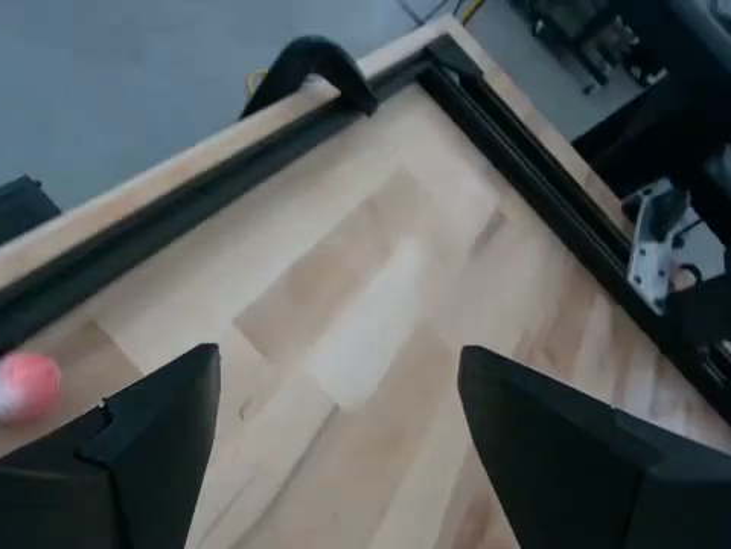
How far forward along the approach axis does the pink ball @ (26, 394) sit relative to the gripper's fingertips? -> 64 mm.
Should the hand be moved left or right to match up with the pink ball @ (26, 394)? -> Left.
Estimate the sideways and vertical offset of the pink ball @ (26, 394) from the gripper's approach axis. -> Left by 113 mm, then down by 49 mm.
